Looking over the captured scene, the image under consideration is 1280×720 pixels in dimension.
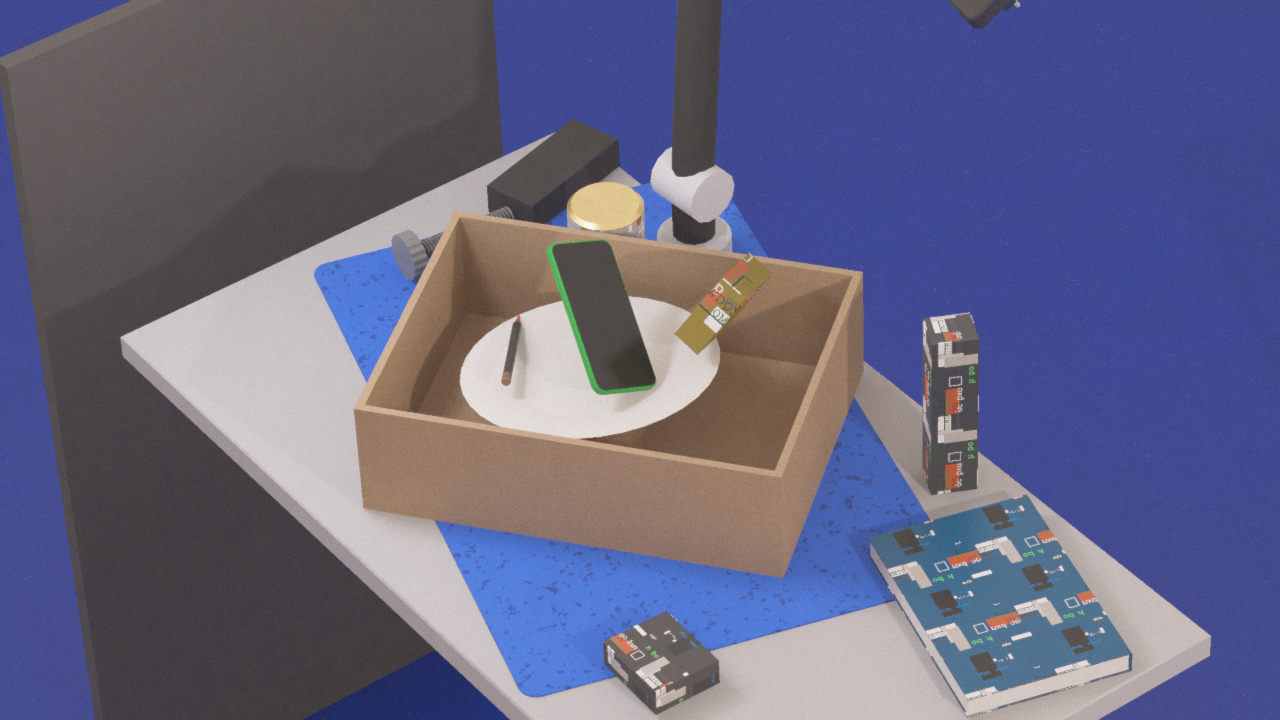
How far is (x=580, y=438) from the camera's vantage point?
4.410 m

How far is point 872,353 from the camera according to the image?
575.8 centimetres

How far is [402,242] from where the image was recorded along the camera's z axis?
4.655 meters

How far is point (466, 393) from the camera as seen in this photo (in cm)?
442.5

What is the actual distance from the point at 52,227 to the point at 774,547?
0.852 m

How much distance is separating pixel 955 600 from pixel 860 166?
183.3 cm

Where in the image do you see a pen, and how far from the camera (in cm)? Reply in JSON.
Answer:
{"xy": [511, 352], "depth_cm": 445.4}

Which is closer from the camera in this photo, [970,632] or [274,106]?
[970,632]

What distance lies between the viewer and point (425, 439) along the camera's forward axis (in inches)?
171.10

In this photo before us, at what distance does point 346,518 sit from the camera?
14.490 feet

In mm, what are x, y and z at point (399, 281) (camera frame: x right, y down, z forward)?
(-234, -76, 4680)

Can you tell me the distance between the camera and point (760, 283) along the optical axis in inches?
173.97

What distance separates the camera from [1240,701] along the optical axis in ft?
17.305

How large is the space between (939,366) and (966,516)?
144mm

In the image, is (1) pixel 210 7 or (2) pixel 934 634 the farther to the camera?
(1) pixel 210 7

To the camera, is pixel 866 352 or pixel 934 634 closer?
pixel 934 634

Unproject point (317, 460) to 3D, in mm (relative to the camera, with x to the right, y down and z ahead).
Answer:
(-301, 94, 4481)

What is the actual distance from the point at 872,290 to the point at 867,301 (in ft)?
0.073
